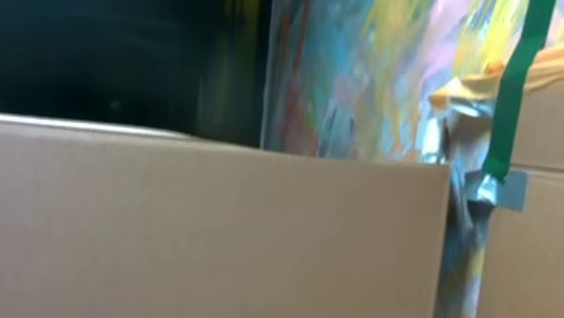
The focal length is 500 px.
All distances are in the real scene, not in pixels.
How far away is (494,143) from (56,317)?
0.559 meters

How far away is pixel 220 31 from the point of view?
2.352 metres

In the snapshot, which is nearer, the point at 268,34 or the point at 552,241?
the point at 552,241

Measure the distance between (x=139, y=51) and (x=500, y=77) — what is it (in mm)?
1910

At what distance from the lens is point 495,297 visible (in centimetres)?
60.2

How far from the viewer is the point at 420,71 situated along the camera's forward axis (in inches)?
35.86

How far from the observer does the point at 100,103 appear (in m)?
2.279

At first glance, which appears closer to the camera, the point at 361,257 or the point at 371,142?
the point at 361,257

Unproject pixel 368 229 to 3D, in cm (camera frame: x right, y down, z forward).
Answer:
(10.6, 8.7, 60.2)

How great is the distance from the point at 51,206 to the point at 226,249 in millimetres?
179

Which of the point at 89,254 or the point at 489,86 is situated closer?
the point at 89,254

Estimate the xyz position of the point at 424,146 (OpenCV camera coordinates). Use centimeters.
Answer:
(23.0, -2.0, 78.0)

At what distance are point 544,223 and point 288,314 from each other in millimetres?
320

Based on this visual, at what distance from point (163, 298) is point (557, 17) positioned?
56.4 centimetres

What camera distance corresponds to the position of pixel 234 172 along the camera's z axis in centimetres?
56.9

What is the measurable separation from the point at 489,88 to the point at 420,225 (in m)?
0.221

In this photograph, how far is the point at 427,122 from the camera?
0.780 meters

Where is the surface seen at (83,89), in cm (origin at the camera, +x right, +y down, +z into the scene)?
(-81.8, -28.4, 226.9)

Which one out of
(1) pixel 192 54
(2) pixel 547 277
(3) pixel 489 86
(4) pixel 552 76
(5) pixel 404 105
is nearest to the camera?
(2) pixel 547 277

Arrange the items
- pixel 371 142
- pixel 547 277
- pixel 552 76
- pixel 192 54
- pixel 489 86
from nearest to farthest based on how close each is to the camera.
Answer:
pixel 547 277 → pixel 552 76 → pixel 489 86 → pixel 371 142 → pixel 192 54

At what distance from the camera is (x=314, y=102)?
1589 mm

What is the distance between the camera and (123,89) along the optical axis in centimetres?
229.2

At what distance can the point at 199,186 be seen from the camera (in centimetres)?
56.3
